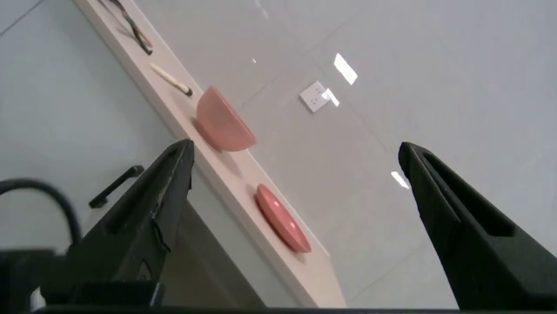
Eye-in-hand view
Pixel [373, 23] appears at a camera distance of 1014 mm.
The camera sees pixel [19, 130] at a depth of 482 mm.
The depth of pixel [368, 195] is 973 mm.
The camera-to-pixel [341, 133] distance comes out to 1000 mm.
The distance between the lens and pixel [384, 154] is 976 mm.
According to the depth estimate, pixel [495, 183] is 932 mm from the camera.
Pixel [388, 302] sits 942 mm from the camera.
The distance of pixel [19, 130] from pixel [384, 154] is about 945 mm.
